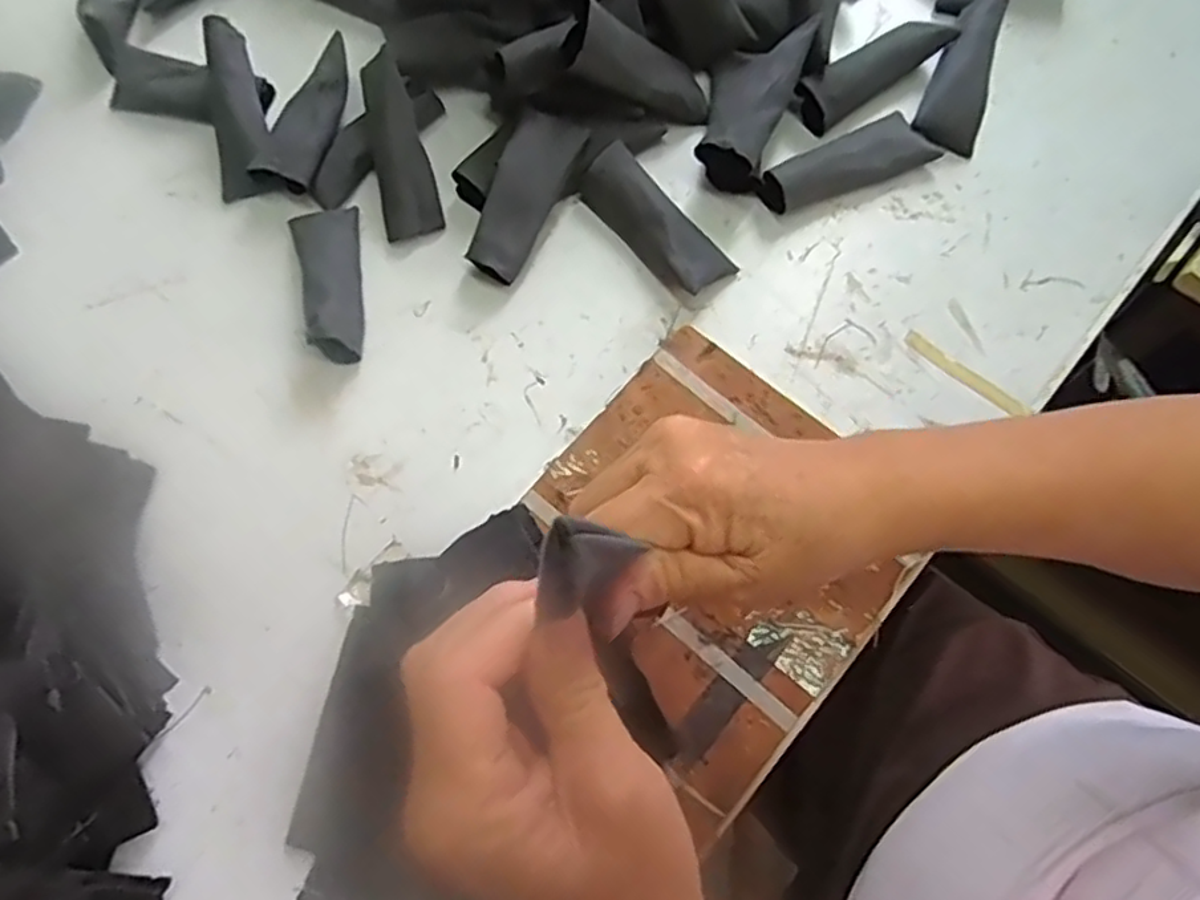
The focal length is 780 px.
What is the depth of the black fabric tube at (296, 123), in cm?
49.1
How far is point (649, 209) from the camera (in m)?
0.451
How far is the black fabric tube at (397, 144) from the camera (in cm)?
47.1
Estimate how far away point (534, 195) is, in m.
0.446
